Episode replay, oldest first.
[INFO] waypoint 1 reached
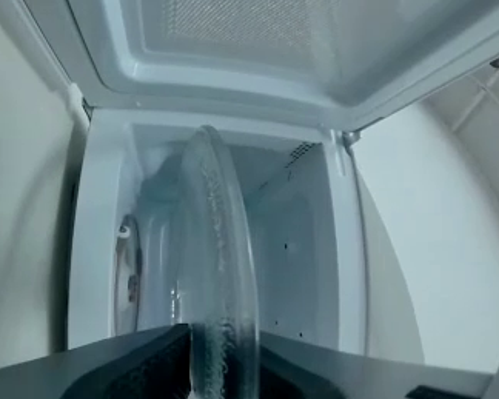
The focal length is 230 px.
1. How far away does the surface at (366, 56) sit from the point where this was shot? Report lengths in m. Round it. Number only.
0.13
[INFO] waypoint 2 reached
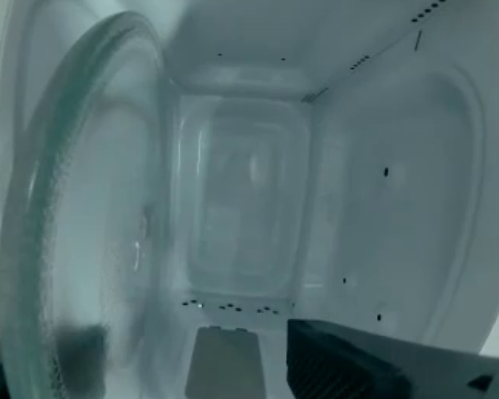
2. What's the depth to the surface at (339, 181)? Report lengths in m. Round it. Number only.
0.25
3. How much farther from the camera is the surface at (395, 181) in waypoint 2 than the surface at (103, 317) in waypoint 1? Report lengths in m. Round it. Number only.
0.04
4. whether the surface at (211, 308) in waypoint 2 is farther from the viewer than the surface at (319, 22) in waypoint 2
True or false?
True.
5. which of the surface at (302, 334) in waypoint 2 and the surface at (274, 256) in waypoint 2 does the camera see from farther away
surface at (274, 256) in waypoint 2
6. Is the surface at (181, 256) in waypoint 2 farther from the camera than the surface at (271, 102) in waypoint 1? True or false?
True.
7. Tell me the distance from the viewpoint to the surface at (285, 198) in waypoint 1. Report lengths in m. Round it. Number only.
0.29
